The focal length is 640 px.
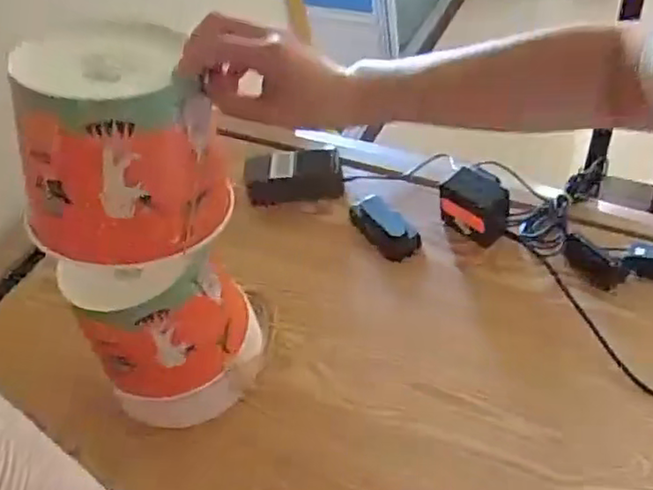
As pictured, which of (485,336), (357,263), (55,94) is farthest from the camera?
(357,263)

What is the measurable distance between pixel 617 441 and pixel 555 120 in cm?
33.4

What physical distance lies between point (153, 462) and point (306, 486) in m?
0.149

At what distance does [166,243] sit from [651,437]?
486mm

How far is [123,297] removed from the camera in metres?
0.577

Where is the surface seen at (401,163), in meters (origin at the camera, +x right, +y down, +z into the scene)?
(0.106, -0.115, 0.896)

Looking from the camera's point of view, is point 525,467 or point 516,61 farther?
point 525,467

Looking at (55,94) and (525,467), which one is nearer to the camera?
(55,94)

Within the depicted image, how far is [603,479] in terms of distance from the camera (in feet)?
1.936

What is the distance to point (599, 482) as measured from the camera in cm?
58.9

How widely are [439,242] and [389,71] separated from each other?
36.1cm

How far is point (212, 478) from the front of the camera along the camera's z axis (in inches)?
25.04

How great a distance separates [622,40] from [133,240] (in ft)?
1.261

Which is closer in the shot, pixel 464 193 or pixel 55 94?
pixel 55 94

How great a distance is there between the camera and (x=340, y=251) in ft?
2.708

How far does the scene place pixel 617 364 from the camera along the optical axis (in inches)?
26.23

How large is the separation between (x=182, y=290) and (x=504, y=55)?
33.8 cm

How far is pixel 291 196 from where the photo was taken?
899 millimetres

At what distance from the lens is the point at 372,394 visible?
26.95 inches

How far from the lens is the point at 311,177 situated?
0.913 m

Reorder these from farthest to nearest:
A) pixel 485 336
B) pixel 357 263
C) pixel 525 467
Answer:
pixel 357 263, pixel 485 336, pixel 525 467

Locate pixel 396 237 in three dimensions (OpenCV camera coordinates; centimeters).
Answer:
(9.0, -1.0, 81.3)

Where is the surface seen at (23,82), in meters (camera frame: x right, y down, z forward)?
(-0.196, -0.106, 0.436)
